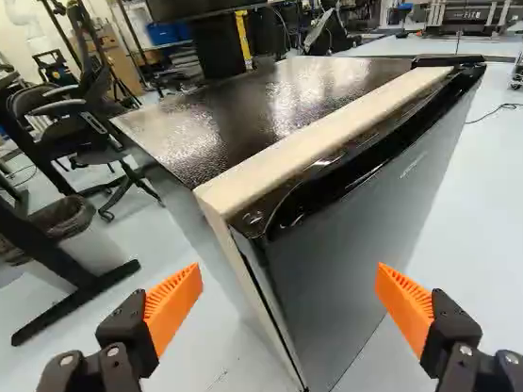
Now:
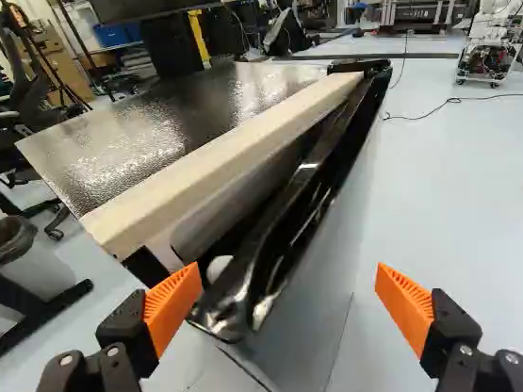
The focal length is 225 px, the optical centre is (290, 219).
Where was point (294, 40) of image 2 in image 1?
[335, 41]
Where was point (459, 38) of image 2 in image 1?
[515, 41]
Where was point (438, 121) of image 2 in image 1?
[491, 126]
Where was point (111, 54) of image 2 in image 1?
[161, 52]
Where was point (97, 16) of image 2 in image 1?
[151, 15]
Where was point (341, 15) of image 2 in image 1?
[384, 16]
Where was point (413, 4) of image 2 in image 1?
[464, 4]
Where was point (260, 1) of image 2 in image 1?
[303, 2]
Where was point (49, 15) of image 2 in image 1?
[107, 14]
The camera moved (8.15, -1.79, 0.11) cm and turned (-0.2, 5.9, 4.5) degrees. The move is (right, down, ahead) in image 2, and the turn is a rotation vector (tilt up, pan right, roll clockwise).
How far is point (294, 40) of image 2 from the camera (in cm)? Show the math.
In image 1: (335, 41)
Lens distortion: small
With the camera's turn undone = (335, 41) rotated by (0.2, -5.9, -4.5) degrees = (298, 40)
Parallax in x = 298 − 294 = 4 px, too small to triangulate
Depth by eye ≈ 469.6 cm
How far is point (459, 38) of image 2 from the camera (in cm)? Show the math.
In image 1: (515, 41)
Lens distortion: too large to triangulate
Depth by eye ≈ 411.5 cm
